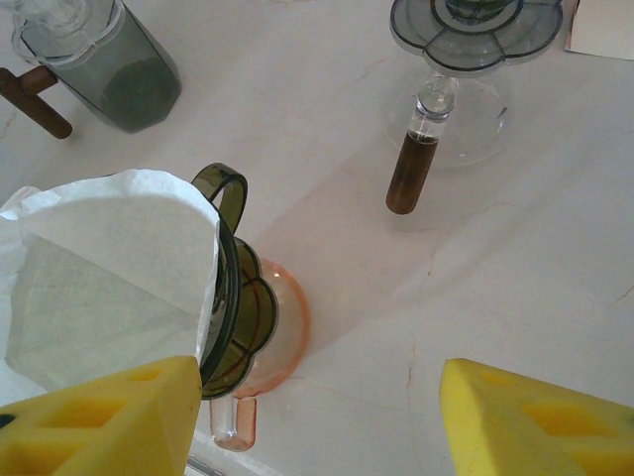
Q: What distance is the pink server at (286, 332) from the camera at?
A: 295 mm
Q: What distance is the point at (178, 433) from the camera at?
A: 82 mm
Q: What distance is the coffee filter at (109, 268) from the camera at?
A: 186 mm
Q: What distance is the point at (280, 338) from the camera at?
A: 294 mm
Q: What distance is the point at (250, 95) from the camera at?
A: 370 mm
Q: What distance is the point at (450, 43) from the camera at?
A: 214 mm
